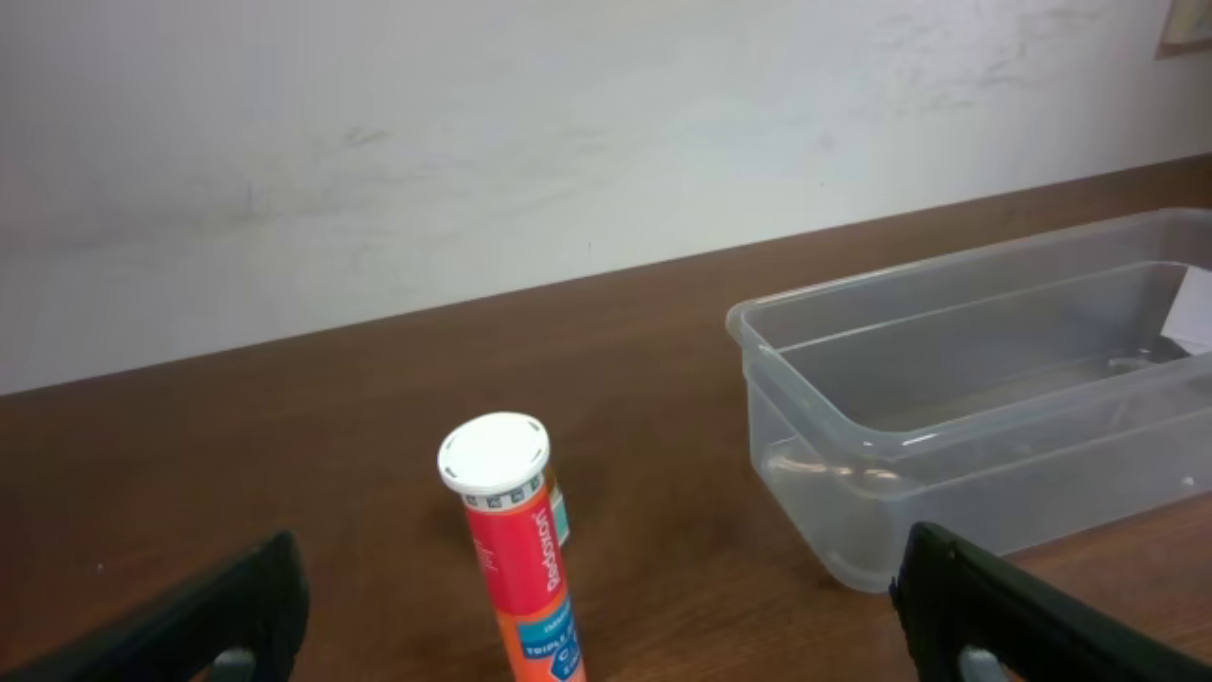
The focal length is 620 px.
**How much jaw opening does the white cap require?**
3.2 centimetres

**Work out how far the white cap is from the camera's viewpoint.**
18.3 centimetres

